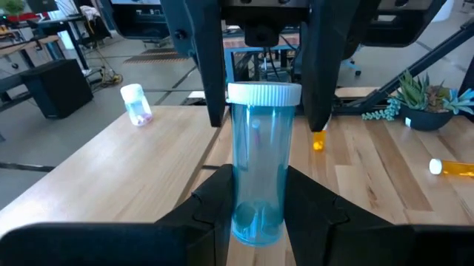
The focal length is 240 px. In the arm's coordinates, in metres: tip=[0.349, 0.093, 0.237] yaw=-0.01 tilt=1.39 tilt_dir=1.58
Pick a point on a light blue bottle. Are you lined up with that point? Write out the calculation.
Light blue bottle: pixel (255, 162)
Spot straight below the gripper: (260, 176)
Gap right in the image ≈ -0.001 m
Gap up in the image ≈ -0.012 m, after correcting for the viewing angle (in raw pixels, the point is above the landing spot)
Image right, in the arm's axes = (cos(yaw), sin(yaw)) = (cos(-0.01), sin(-0.01)) = (1.000, -0.010)
Image up, in the arm's axes = (-sin(yaw), cos(yaw)) = (0.010, 1.000)
Move = gap right · image right + gap up · image up = -0.001 · (1.000, -0.010) + (-0.012) · (0.010, 1.000) = (-0.001, -0.012) m
Target = tip + move = (0.349, 0.093) + (-0.001, -0.012) = (0.348, 0.081) m
Distance to move = √((-0.001)² + (-0.012)²) = 0.012 m
Lined up (within 0.02 m)? 0.012 < 0.02, so yes
